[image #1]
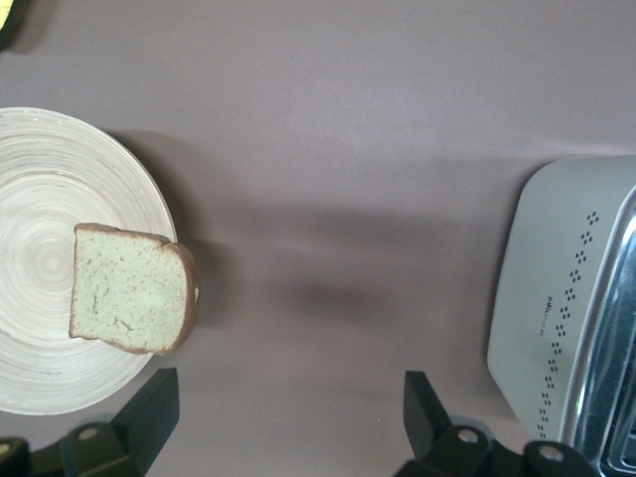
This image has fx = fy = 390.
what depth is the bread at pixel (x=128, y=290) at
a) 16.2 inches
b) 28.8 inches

a)

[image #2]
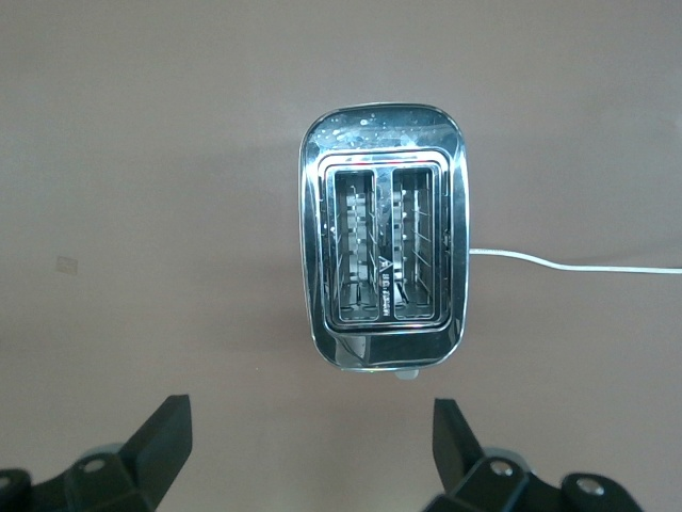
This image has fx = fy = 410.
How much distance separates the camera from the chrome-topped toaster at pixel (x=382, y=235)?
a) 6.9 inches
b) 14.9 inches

b)

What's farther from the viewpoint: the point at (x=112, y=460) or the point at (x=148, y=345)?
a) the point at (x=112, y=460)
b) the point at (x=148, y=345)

b)

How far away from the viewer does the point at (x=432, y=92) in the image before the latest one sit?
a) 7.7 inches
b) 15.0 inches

b)

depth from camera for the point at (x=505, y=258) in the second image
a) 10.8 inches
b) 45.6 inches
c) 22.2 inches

c)

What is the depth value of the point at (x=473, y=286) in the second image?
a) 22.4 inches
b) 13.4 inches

a)

